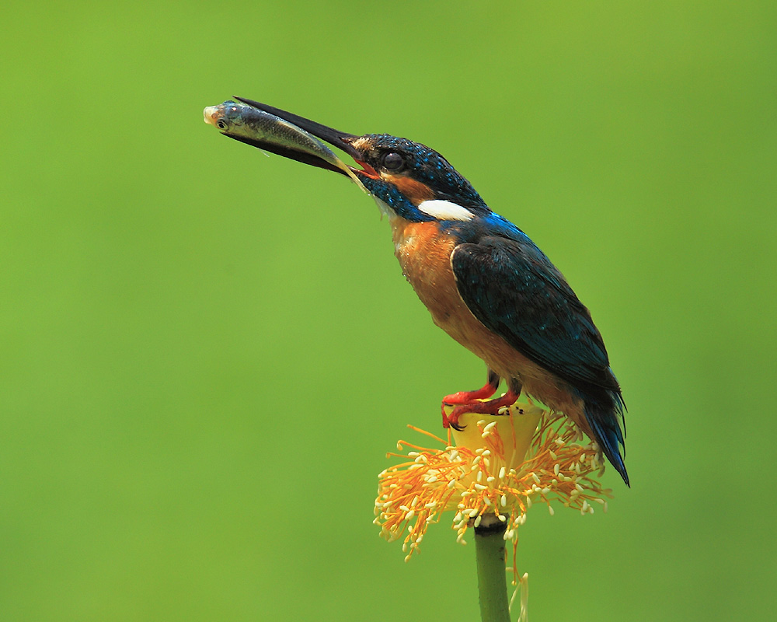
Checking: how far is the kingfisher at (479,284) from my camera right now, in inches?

11.9 in

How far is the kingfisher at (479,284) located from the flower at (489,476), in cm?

5.5 cm

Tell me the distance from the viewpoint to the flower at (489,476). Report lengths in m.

0.313 m

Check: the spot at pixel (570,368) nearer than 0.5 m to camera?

yes

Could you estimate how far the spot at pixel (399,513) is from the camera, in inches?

12.6 in

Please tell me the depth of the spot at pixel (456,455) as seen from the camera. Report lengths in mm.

310 mm

